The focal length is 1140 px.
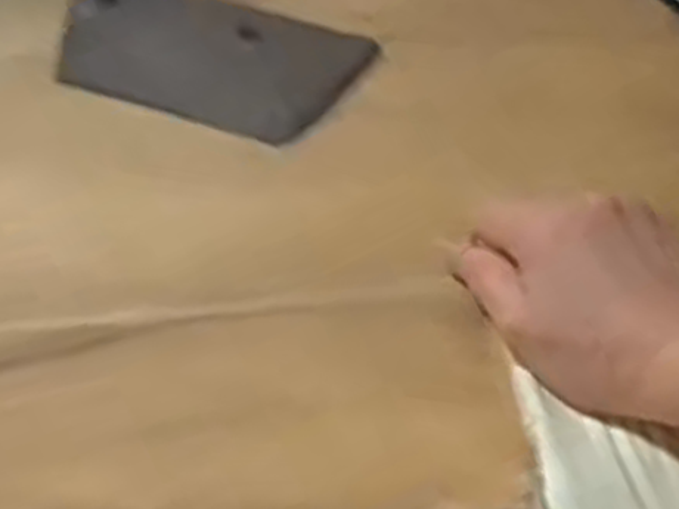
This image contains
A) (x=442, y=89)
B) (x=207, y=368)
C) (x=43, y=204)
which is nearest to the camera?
(x=207, y=368)

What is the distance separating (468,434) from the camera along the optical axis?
0.470 m

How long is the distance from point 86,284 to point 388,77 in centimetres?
19.9

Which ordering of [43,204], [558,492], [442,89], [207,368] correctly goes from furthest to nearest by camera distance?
[442,89] → [43,204] → [207,368] → [558,492]

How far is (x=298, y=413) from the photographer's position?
0.481 m

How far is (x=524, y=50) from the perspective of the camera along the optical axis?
2.053 ft

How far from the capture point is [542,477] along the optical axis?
45.1 centimetres

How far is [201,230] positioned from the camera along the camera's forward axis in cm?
54.5

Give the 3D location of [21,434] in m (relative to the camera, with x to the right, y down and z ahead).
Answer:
(-0.128, 0.073, 0.468)

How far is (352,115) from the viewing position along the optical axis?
23.45 inches

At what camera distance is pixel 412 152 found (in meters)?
0.580

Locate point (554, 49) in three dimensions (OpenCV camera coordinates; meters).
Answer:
(0.120, -0.114, 0.630)

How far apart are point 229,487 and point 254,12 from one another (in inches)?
11.50

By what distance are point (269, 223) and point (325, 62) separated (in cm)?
11.3

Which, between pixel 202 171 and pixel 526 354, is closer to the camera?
pixel 526 354

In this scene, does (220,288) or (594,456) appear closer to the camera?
(594,456)

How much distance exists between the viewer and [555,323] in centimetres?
46.7

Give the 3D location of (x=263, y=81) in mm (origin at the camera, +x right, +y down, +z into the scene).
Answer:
(-40, -92, 604)

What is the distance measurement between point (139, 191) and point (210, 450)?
0.150 m

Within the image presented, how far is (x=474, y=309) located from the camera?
511 mm

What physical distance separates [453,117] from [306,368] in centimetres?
17.3

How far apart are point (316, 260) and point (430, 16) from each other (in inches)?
7.11

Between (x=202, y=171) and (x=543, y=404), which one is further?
(x=202, y=171)
